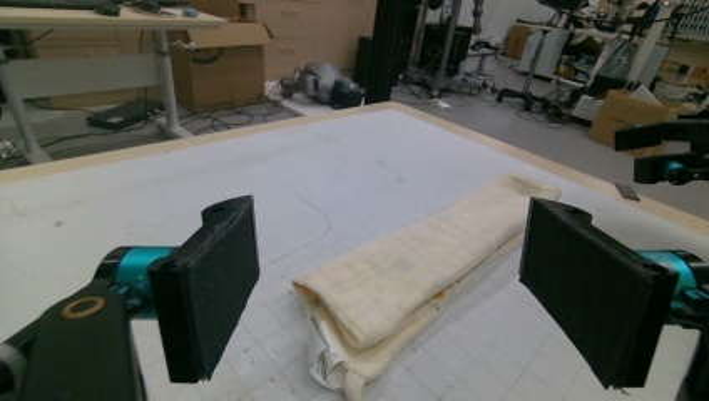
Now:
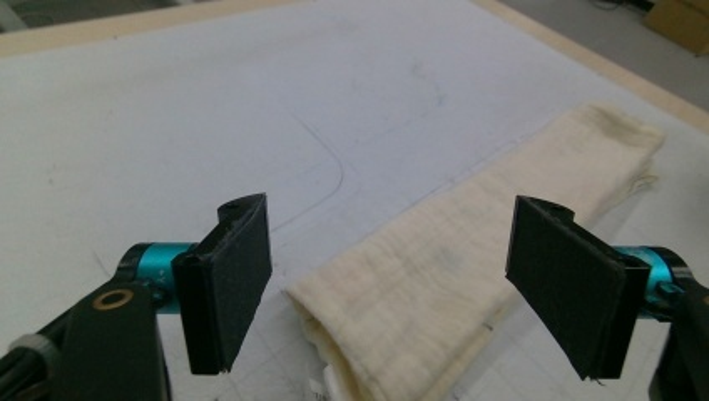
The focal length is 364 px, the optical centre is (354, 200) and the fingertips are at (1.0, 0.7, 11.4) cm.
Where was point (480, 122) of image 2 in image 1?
[430, 192]
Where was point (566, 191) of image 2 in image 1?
[489, 225]
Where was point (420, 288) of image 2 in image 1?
[384, 281]
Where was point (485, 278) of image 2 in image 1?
[429, 272]
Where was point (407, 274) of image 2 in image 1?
[375, 274]
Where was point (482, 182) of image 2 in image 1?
[428, 223]
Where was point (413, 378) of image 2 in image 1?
[380, 325]
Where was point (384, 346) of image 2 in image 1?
[359, 308]
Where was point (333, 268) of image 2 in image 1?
[323, 266]
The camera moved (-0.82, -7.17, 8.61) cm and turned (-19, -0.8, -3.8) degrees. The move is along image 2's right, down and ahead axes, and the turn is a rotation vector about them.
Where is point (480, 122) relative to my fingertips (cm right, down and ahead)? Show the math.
Match in image 1: (430, 192)
Lens distortion: small
Corrected for the turn = (430, 192) rotated by (19, 0.8, 3.8) degrees = (445, 71)
Disparity in y = 71 - 122 = -51 px
Pixels from centre = 71 - 200 = -129 px
Depth = (focal length * move down - pixels from centre * move ahead) / disparity = (364 * (-7.17) - (-129) * 8.61) / (-51) = (-2609.88 - (-1110.69)) / (-51) = -1499.19 / (-51) = 29.4 cm
Right of the camera = (x - centre x) * depth / focal length = (480 - 354) * 29.4 / 364 = 10.2 cm
Down from the camera = (y - centre y) * depth / focal length = (122 - 200) * 29.4 / 364 = -6.3 cm
From the fingertips = (right, down, depth) - fingertips = (10.2, -6.3, 29.4) - (1.0, 0.7, 11.4) = (9.2, -7.0, 18.0) cm
Is that point where the fingertips would close? no
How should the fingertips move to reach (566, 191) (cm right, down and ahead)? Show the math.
Match in image 1: (489, 225)
Lens distortion: small
Corrected for the turn = (489, 225) rotated by (19, 0.8, 3.8) degrees = (501, 111)
Disparity in y = 111 - 191 = -80 px
Pixels from centre = 111 - 200 = -89 px
Depth = (focal length * move down - pixels from centre * move ahead) / disparity = (364 * (-7.17) - (-89) * 8.61) / (-80) = (-2609.88 - (-766.29)) / (-80) = -1843.59 / (-80) = 23.0 cm
Right of the camera = (x - centre x) * depth / focal length = (566 - 354) * 23.0 / 364 = 13.4 cm
Down from the camera = (y - centre y) * depth / focal length = (191 - 200) * 23.0 / 364 = -0.6 cm
From the fingertips = (right, down, depth) - fingertips = (13.4, -0.6, 23.0) - (1.0, 0.7, 11.4) = (12.4, -1.3, 11.6) cm
Is that point where the fingertips would close? no
